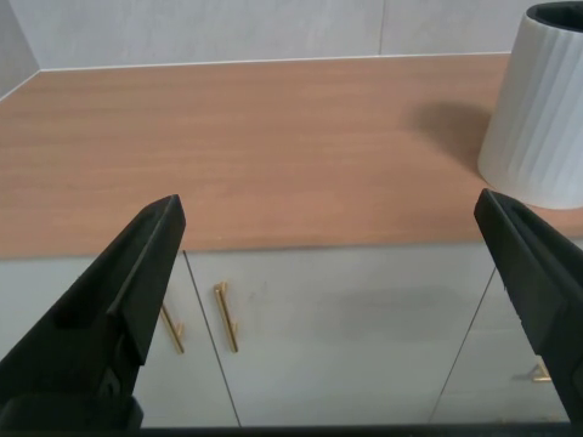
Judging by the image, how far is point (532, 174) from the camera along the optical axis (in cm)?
46.4

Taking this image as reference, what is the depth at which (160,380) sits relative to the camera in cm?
72.4

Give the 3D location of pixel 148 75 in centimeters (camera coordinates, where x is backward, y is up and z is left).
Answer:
(-89.0, 31.9, 31.8)

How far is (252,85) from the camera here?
83.2 cm

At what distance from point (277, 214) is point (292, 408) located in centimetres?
52.8

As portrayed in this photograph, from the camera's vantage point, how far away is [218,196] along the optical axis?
1.712 ft

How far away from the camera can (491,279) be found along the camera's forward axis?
53.7 centimetres

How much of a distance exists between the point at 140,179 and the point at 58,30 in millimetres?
576

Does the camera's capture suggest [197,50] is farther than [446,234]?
Yes

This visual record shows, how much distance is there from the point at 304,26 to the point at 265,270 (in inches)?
24.86

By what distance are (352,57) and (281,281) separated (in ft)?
2.11

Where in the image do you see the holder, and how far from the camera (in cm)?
[577, 103], 40.0 cm

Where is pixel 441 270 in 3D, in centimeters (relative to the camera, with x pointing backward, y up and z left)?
(-51.8, -6.9, -20.0)

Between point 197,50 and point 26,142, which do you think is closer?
point 26,142

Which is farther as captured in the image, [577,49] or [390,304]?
[390,304]

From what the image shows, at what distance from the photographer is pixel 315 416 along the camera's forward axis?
856mm

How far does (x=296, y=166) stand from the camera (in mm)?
574

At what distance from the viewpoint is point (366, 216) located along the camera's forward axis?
480 millimetres
